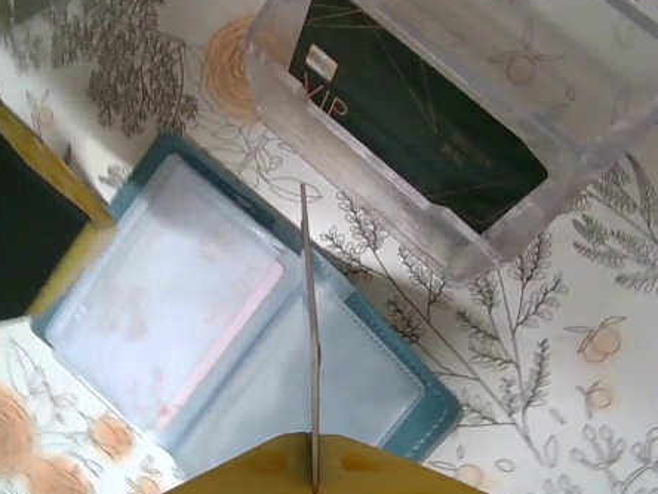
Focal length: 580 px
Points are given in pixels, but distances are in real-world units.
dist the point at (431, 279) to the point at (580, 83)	8.4cm
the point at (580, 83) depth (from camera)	19.9cm
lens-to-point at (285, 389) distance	20.9cm
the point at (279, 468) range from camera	8.0cm
